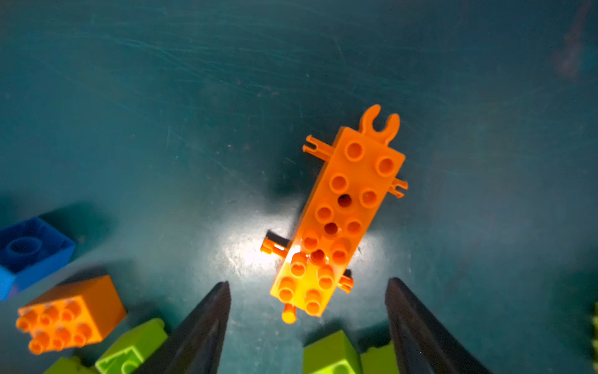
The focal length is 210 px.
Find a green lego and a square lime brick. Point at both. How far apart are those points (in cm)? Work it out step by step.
Green lego: pixel (331, 356), depth ≈ 13.0 cm
Square lime brick: pixel (378, 360), depth ≈ 13.1 cm
Difference across the image ≈ 3.0 cm
Depth difference = 13.1 − 13.0 = 0.1 cm
Total distance = √(difference across the image² + depth difference²) = √(3.0² + 0.1²) = 3.0 cm
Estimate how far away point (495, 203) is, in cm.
12.2
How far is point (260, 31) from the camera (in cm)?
11.2
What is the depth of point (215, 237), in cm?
13.7
